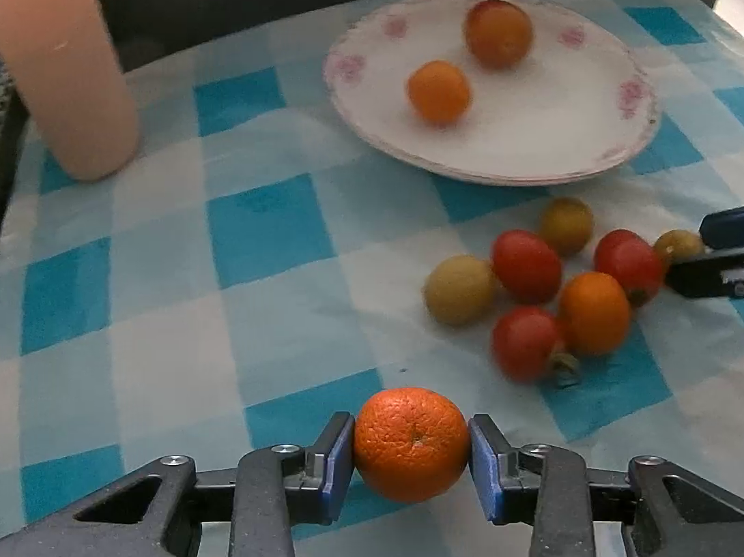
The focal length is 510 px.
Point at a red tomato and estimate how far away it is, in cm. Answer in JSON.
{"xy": [524, 262], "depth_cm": 19.5}
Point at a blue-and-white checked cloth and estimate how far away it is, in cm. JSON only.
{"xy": [202, 301], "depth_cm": 21.2}
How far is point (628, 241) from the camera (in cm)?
20.0
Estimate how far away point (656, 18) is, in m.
0.34
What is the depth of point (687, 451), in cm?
17.9
